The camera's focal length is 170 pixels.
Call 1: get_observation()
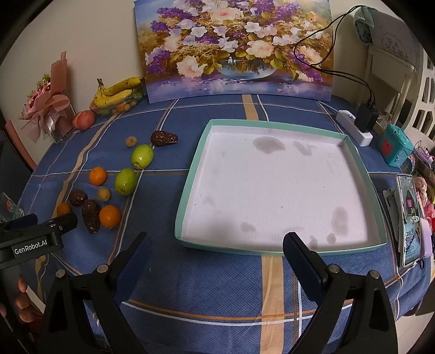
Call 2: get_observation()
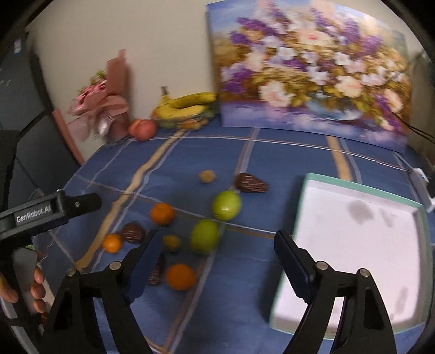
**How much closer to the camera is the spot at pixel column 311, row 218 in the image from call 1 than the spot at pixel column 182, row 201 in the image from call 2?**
3.8 inches

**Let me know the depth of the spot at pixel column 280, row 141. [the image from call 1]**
11.5 inches

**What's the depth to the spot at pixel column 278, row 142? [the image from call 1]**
11.4 inches

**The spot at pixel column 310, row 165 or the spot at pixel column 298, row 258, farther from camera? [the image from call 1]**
the spot at pixel column 310, row 165

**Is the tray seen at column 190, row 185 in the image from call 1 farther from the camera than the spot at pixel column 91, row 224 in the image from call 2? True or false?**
false

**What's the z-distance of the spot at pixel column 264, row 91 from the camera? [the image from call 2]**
14.1 inches

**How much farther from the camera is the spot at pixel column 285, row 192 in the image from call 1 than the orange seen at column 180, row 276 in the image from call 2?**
1.8 inches

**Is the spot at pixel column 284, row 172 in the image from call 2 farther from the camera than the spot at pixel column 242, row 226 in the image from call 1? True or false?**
true

